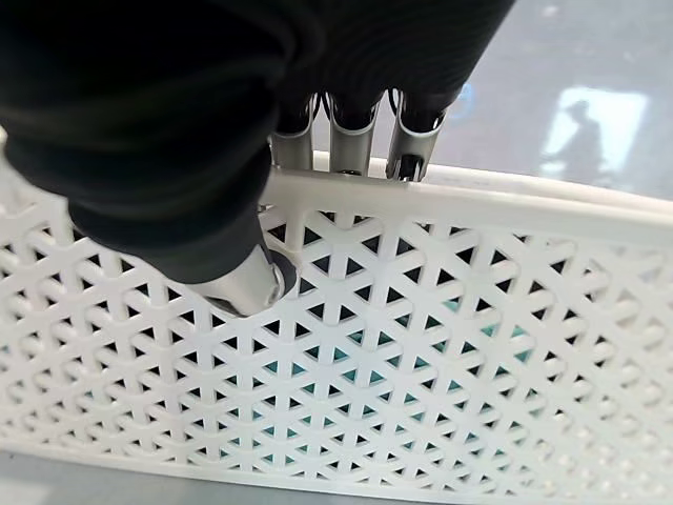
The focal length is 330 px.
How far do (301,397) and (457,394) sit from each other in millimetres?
73

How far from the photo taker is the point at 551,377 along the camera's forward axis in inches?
5.20

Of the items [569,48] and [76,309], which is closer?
[76,309]

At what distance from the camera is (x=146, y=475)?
191 mm

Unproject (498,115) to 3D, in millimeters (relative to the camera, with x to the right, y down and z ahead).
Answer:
(256, -219, 481)

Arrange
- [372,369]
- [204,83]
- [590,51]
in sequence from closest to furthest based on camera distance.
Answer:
[204,83] < [372,369] < [590,51]

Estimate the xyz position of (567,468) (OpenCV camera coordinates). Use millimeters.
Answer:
(121, 99, 163)

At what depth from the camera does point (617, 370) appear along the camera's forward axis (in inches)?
4.99

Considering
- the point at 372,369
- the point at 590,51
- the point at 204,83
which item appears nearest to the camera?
the point at 204,83

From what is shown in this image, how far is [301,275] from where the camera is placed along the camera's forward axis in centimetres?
13.5

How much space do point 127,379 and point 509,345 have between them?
18.2 centimetres

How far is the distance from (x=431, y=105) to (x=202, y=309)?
0.409ft

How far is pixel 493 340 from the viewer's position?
0.449 ft

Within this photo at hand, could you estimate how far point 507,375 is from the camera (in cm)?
14.0

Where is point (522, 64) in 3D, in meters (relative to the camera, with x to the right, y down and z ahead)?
(0.275, -0.278, 0.458)

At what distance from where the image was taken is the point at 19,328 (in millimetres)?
168

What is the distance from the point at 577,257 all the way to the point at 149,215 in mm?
126

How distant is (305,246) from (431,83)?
70mm

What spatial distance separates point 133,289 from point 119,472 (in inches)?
4.95

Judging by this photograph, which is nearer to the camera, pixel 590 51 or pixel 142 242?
pixel 142 242

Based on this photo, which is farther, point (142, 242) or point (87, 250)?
point (87, 250)

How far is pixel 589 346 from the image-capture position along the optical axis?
0.126m

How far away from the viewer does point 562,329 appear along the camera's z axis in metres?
0.127
